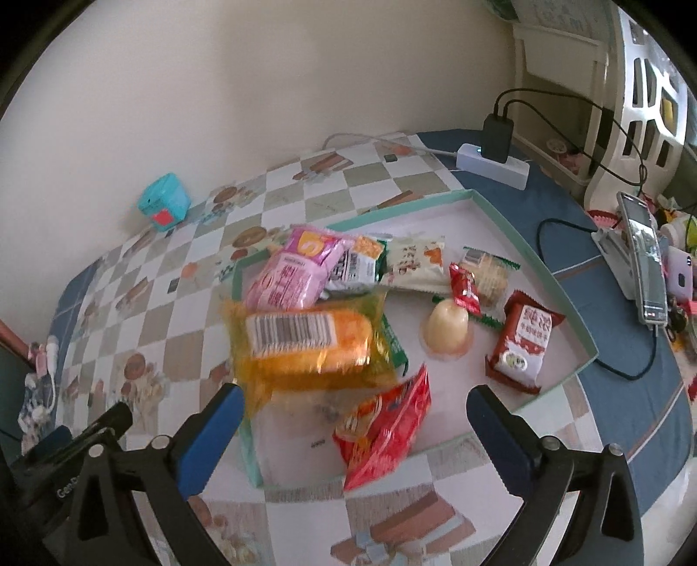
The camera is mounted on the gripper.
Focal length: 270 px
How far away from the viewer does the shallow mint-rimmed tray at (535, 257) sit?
approx. 21.2 centimeters
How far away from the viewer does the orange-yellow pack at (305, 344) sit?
approx. 14.3 centimeters
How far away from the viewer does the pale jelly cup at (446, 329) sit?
approx. 18.9 centimeters
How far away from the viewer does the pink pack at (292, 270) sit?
approx. 20.2 centimeters
